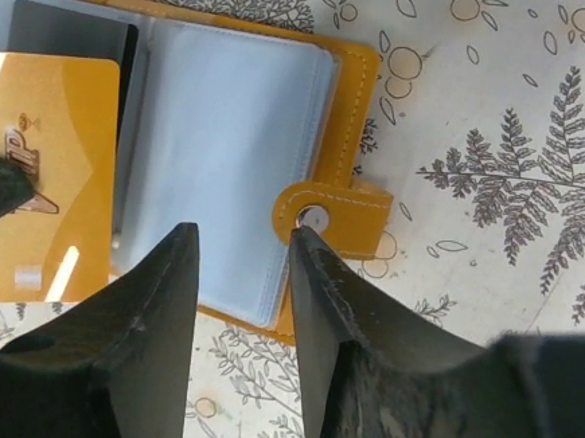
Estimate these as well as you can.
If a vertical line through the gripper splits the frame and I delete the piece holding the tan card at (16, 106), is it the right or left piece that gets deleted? left
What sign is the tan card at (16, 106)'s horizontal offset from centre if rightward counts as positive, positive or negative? negative
